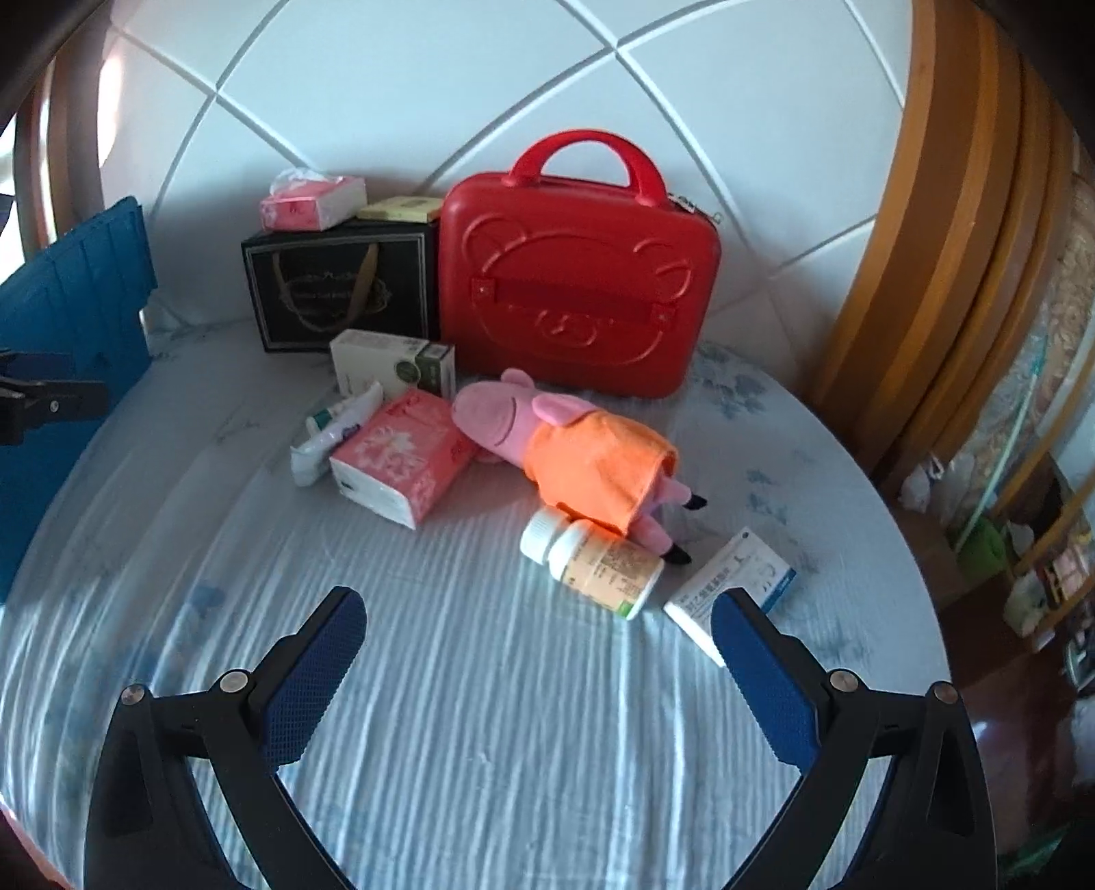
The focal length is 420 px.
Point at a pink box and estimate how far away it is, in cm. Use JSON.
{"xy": [404, 459], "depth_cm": 33.2}
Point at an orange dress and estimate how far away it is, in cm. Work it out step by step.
Position in the image: (595, 467)
Endpoints: (578, 515), (618, 415)
Span in the image = sqrt((618 - 578)^2 + (515 - 415)^2) = 108 px
Actual span ≈ 8.2 cm
Distance from the camera = focal length * actual span / span in the image = 420 * 8.2 / 108 = 31.9 cm
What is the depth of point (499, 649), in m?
0.283
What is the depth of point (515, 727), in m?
0.244
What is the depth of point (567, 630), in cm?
29.8
